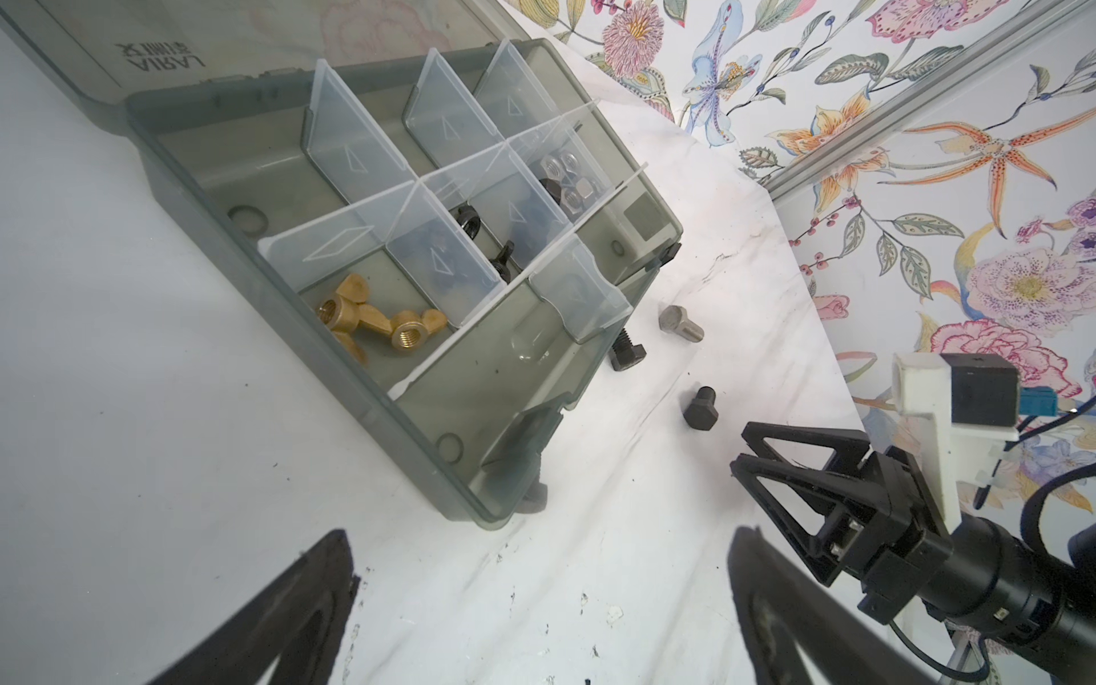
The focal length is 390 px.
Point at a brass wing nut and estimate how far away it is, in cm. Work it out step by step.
Pixel: (348, 312)
Opposite edges: (342, 282), (414, 348)
Size in pixels = sqrt((414 - 342)^2 + (348 - 282)^2) = 98 px
Actual size ≈ 4.6 cm
Depth = focal length * actual size / size in pixels = 390 * 4.6 / 98 = 18.3 cm
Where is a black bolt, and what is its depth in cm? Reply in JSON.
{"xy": [702, 415], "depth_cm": 32.5}
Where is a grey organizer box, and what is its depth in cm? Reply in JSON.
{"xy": [340, 158], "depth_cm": 19.8}
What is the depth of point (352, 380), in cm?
14.4
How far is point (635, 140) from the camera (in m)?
0.480
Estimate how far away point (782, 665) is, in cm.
7.8
